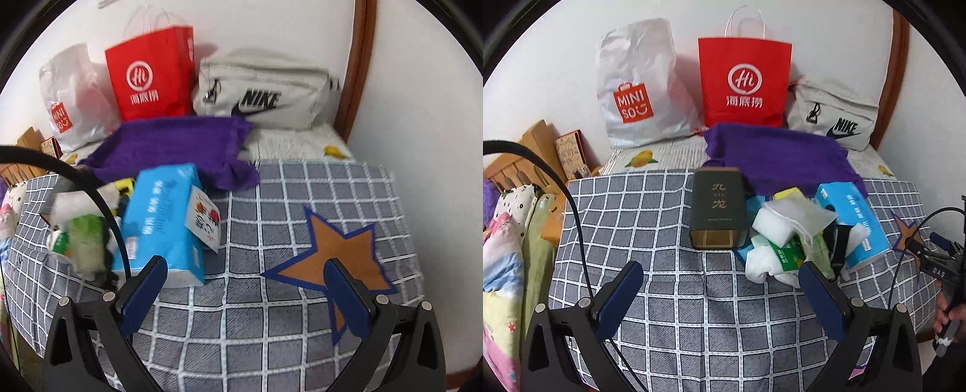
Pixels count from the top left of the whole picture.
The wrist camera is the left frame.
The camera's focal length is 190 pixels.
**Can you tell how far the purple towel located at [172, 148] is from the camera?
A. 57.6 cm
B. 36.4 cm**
B. 36.4 cm

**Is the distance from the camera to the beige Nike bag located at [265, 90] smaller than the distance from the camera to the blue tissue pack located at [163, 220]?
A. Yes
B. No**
B. No

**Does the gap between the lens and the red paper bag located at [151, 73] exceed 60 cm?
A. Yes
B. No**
B. No

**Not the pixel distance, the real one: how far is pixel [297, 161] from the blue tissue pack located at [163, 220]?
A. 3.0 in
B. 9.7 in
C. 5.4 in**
B. 9.7 in

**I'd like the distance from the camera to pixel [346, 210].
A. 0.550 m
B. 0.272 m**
B. 0.272 m

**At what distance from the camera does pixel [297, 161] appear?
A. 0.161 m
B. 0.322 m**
B. 0.322 m

